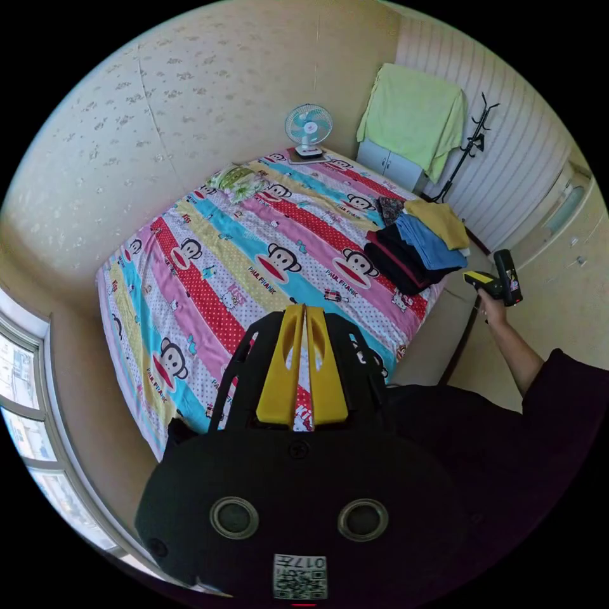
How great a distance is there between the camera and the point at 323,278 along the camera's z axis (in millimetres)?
823

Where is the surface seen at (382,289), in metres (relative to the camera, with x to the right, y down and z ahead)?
(0.361, -0.102, 0.818)

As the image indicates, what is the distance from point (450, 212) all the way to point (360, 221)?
521 millimetres

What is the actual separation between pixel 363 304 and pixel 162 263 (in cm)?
114.2

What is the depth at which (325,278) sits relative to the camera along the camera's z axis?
0.824 m

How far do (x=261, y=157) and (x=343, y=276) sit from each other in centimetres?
144.4

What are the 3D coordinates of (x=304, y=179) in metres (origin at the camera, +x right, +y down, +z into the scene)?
(-0.025, -0.969, 1.121)

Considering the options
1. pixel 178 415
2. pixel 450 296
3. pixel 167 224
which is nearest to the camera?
pixel 178 415

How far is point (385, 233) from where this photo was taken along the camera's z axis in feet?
2.609

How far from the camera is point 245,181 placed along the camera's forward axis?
105.2 cm

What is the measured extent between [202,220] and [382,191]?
1290 millimetres

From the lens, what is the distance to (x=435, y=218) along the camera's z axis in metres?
0.668

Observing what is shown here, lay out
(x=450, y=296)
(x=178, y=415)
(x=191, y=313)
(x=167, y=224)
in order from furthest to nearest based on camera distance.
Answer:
(x=450, y=296), (x=167, y=224), (x=191, y=313), (x=178, y=415)

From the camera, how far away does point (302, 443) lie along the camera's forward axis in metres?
0.049

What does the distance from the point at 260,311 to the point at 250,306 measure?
5.5cm

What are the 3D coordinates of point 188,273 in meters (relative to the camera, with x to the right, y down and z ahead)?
(-0.624, -0.194, 0.806)

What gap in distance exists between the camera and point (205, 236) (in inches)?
35.64

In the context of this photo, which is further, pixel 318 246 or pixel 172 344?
pixel 318 246

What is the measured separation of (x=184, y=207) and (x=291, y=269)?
1.025 m

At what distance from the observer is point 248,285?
78.7 centimetres

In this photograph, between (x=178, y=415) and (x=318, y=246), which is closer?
(x=178, y=415)

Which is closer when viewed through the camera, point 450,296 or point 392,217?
point 392,217

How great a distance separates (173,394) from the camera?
0.583 m
